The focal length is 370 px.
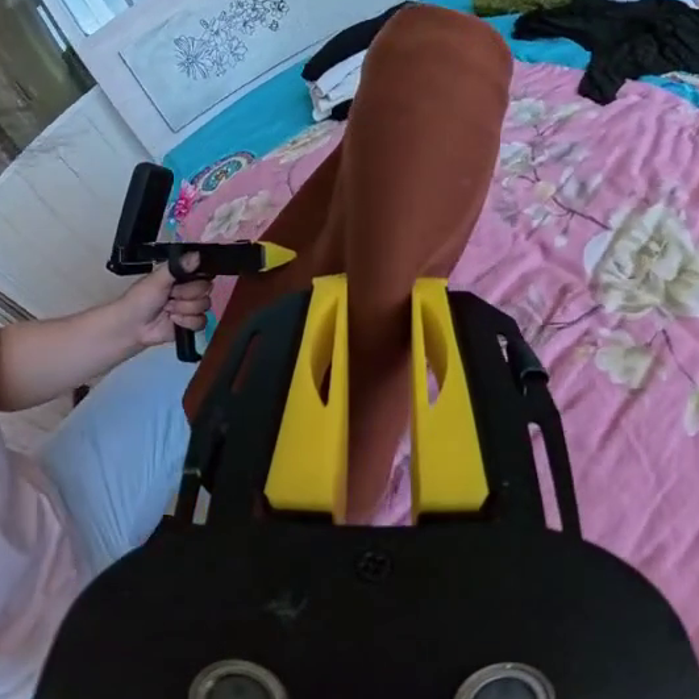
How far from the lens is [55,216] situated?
1.08 meters

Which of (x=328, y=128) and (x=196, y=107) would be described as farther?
(x=196, y=107)

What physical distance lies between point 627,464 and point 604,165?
0.39 m

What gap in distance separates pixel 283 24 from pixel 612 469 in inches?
54.74

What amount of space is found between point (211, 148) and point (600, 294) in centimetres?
102.3

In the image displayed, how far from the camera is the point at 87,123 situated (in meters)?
0.93

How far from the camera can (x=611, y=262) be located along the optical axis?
33.4 centimetres

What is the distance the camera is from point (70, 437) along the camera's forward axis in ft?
1.45

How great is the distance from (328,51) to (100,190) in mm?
995

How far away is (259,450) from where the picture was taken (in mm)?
72

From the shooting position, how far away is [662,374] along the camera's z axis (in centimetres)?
25.8

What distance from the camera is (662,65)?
15.49 inches

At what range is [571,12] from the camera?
53.6 cm

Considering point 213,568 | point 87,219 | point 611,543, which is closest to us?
point 213,568

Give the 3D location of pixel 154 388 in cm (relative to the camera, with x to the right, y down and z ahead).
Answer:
(-29.0, 6.7, 51.5)

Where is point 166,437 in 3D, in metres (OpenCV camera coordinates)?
(-0.268, 0.137, 0.509)

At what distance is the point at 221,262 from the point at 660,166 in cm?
54.1

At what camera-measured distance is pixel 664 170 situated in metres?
0.33

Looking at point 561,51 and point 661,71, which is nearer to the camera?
point 661,71

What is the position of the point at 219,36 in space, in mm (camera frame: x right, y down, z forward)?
(-441, -948, 839)

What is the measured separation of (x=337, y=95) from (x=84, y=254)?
1.20 meters

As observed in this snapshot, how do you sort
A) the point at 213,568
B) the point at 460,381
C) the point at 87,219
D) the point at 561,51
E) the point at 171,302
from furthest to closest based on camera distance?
the point at 87,219 > the point at 561,51 > the point at 171,302 > the point at 460,381 > the point at 213,568

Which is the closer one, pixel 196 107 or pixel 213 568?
pixel 213 568
